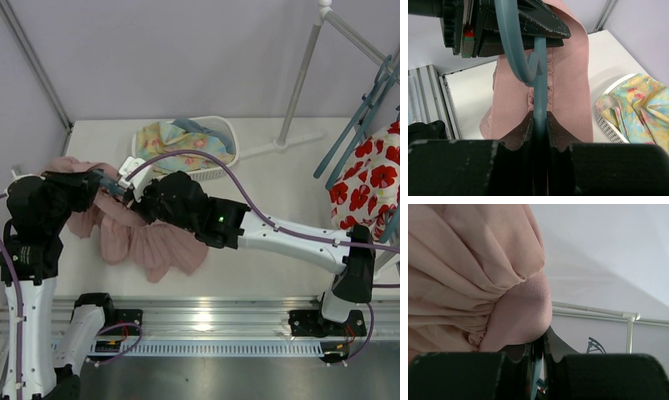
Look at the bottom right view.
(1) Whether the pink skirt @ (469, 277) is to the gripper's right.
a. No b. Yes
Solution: a. No
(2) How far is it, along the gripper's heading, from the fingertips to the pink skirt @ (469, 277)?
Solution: 1.0cm
